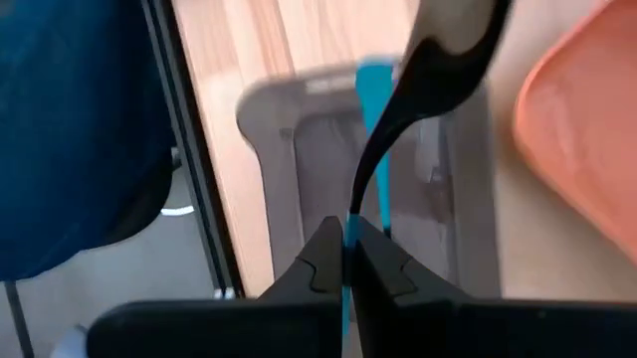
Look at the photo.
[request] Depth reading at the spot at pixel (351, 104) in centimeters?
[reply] approximately 25.7 cm
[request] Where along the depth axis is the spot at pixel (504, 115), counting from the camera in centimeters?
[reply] approximately 22.8 cm
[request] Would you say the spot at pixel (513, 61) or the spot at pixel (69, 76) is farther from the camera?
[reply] the spot at pixel (69, 76)
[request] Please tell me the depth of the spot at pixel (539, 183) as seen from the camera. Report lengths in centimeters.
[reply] approximately 22.7 cm
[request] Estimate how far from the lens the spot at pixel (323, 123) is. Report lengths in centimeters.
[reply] approximately 26.3 cm
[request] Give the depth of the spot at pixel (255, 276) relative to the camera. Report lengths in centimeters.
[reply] approximately 29.7 cm
